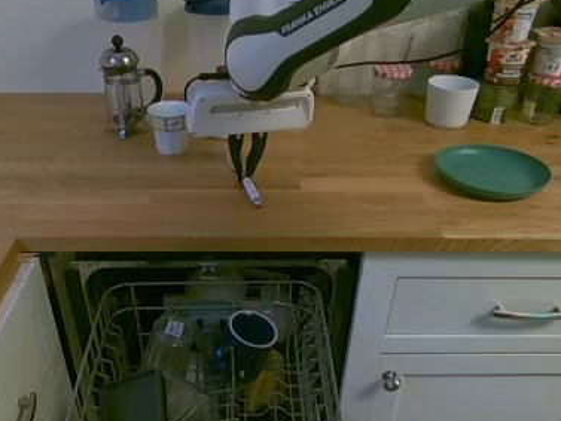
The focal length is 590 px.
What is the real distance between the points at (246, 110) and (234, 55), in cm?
19.1
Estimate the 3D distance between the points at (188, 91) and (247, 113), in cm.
9.8
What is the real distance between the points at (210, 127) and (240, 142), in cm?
6.3
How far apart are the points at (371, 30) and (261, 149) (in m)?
0.362
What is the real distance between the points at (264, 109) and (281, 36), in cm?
24.0
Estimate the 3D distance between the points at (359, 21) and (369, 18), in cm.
1.1
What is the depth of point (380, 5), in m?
0.582
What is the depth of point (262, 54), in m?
0.681
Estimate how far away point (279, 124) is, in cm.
92.6
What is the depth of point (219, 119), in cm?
89.5
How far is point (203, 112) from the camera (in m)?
0.879
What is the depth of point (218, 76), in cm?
85.7
